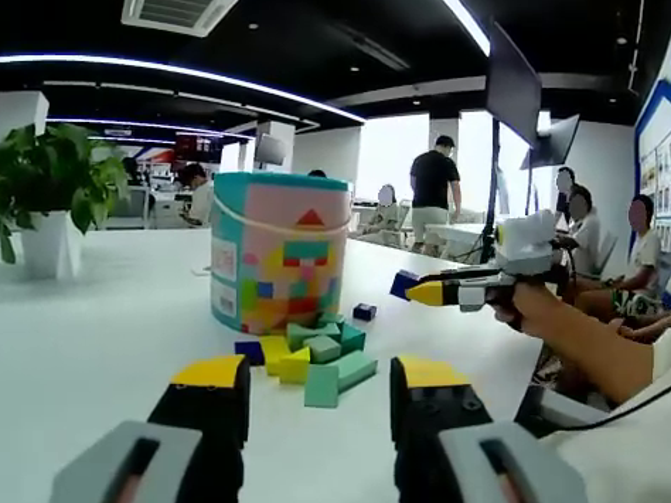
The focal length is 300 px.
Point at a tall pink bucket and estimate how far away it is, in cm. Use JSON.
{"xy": [279, 251], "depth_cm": 34.5}
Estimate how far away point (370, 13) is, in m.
2.463
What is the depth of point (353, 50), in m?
3.360
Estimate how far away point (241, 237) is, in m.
0.348
